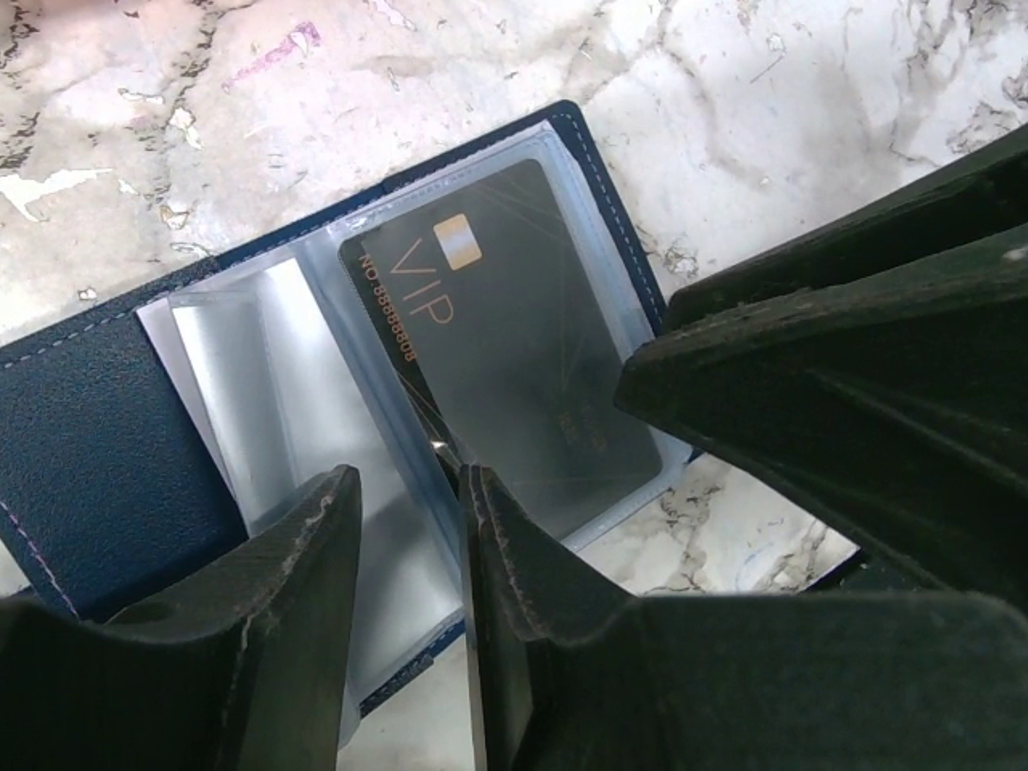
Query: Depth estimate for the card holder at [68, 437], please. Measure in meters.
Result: 0.132 m
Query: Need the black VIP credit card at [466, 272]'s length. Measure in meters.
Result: 0.085 m
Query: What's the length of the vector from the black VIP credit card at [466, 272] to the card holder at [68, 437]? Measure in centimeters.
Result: 8.9 cm
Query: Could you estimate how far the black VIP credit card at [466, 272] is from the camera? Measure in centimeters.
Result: 15.9 cm
